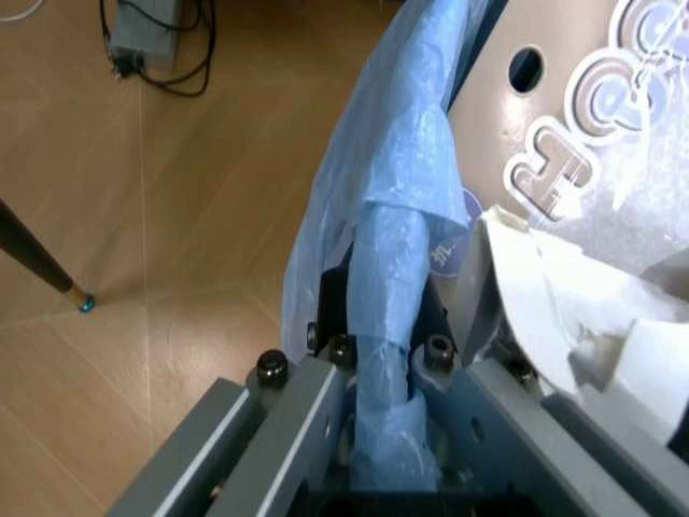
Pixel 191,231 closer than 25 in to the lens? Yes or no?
No
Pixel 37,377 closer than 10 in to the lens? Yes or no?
No
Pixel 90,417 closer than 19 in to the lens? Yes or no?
No
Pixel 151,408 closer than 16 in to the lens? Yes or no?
No
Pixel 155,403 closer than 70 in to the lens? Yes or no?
Yes
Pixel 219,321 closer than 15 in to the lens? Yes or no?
No
